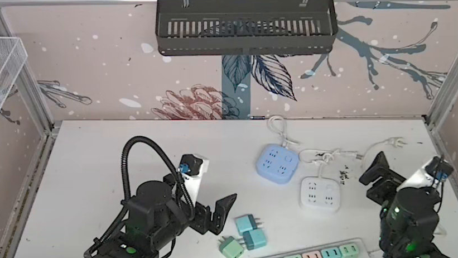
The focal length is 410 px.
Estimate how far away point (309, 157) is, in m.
1.143
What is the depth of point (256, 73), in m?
1.163
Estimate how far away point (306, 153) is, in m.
1.151
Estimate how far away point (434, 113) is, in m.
1.228
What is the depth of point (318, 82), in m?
1.178
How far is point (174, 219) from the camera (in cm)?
70.3
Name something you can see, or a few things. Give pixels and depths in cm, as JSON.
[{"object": "blue square power socket", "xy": [275, 162], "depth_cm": 108.9}, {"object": "blue socket white cable", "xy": [284, 139], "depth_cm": 116.5}]
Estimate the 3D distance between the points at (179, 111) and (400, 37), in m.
0.651
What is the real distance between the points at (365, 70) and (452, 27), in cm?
22.9
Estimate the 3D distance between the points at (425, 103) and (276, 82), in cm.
46.3
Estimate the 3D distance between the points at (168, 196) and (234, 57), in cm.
59.8
